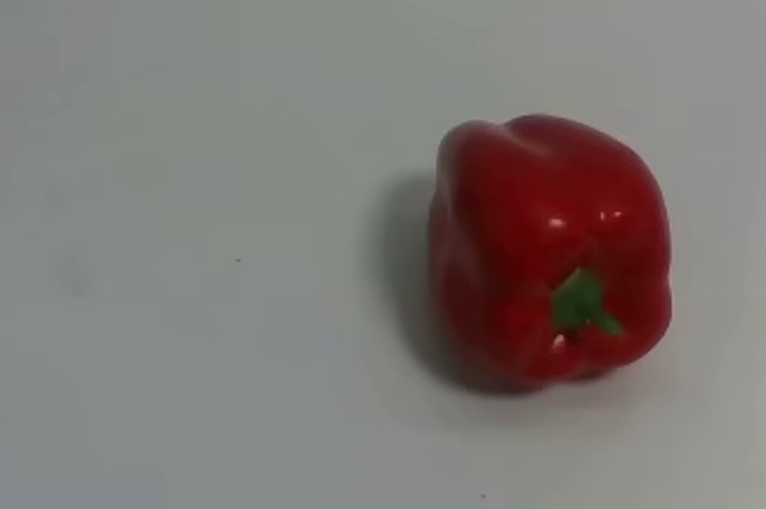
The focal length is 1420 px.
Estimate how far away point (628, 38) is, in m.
0.560
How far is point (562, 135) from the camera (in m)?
0.453
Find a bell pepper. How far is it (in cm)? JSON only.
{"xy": [547, 213], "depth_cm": 42.1}
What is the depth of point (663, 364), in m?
0.463
